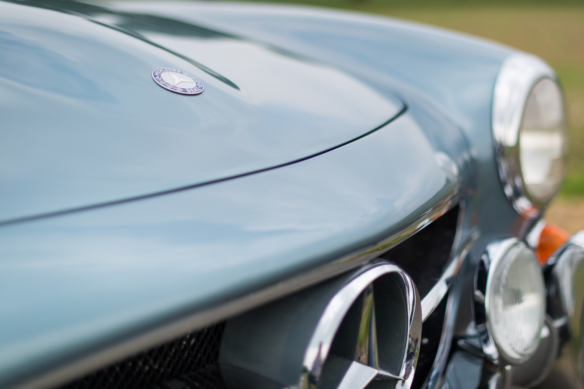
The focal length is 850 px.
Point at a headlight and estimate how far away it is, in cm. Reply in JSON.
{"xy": [528, 132], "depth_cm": 112.1}
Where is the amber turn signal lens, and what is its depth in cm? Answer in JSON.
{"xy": [550, 242], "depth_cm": 121.8}
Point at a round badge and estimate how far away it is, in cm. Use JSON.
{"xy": [177, 81], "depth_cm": 90.8}
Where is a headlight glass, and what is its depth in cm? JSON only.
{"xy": [543, 141], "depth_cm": 113.7}
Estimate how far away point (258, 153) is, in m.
0.85
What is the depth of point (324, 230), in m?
0.79
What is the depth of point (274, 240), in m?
0.76
